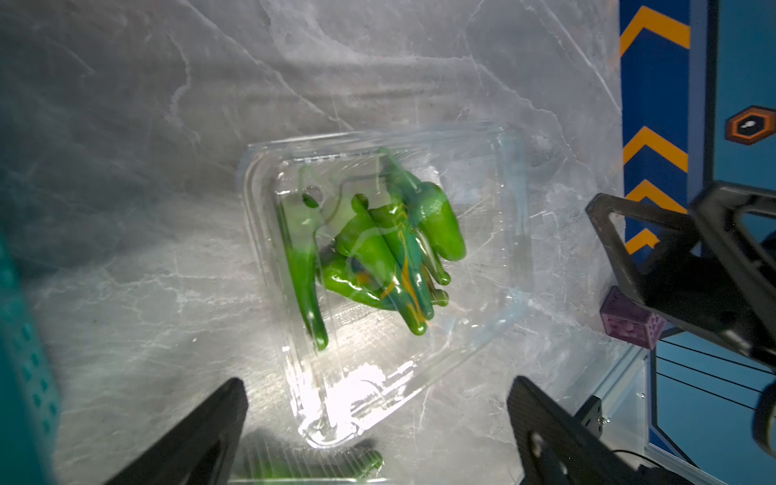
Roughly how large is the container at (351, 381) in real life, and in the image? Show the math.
Real size ~ 20.9 cm
Opposite edges: (374, 130), (425, 387)
Apparent size = sqrt((425 - 374)**2 + (387 - 130)**2) = 262 px
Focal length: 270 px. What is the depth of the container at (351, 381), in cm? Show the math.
Distance from the camera = focal length * real size / apparent size = 270 * 20.9 / 262 = 21.5 cm
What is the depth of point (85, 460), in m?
0.134
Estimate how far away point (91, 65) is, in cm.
12.5
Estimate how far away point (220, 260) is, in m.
0.157
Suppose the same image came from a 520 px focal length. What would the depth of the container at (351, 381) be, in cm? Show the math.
Distance from the camera = focal length * real size / apparent size = 520 * 20.9 / 262 = 41.5 cm
